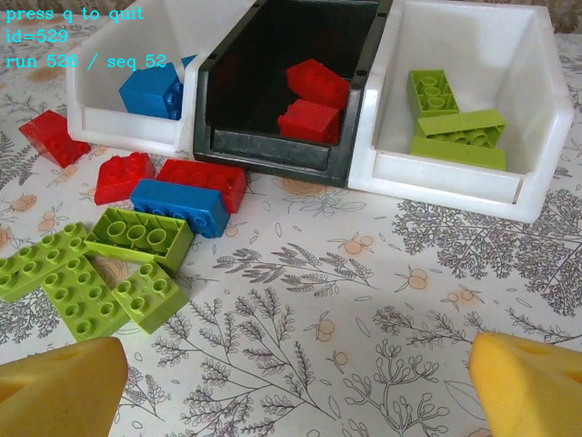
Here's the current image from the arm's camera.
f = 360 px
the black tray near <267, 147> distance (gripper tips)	18.8 cm
